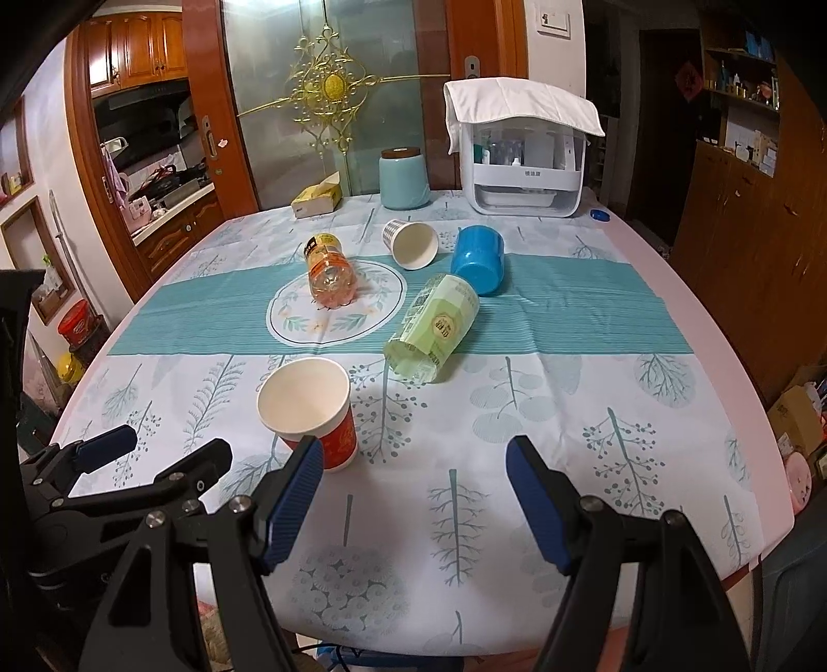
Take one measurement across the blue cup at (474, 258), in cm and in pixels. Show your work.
True size ~ 6.7 cm
Opposite edges: (453, 253), (504, 266)
Size in pixels = sqrt((504 - 453)**2 + (266 - 253)**2) = 53 px
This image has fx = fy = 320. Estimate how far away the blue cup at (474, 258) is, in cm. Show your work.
Depth = focal length * true size / size in pixels = 320 * 6.7 / 53 = 40.5 cm
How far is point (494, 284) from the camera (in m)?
0.38
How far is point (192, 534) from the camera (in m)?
0.06
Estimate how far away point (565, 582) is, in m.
0.17
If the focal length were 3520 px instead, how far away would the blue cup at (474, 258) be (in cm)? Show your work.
Depth = focal length * true size / size in pixels = 3520 * 6.7 / 53 = 445.0 cm
